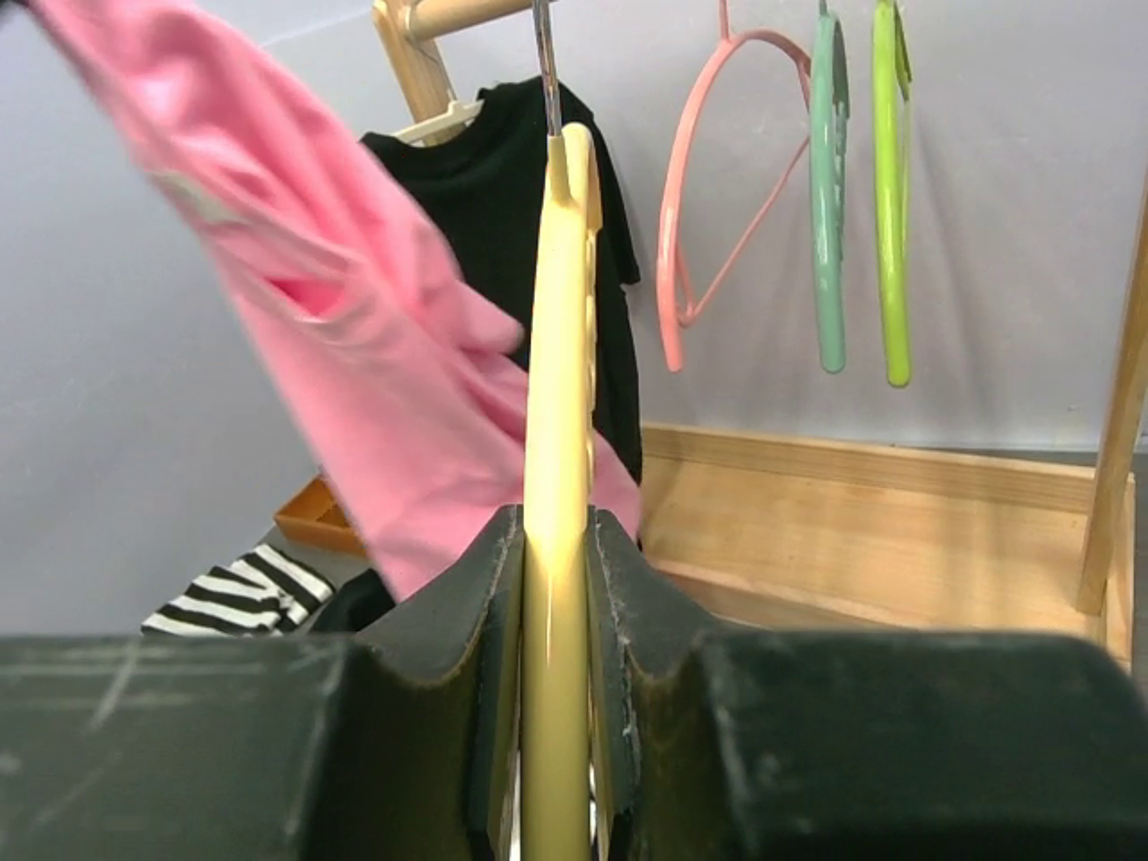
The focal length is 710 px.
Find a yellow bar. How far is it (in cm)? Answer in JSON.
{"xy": [556, 646], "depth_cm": 11.4}
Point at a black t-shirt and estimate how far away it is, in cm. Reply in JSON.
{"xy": [479, 183], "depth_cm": 60.5}
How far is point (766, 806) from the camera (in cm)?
3.0
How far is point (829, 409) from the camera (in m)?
0.876
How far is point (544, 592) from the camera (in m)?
0.118
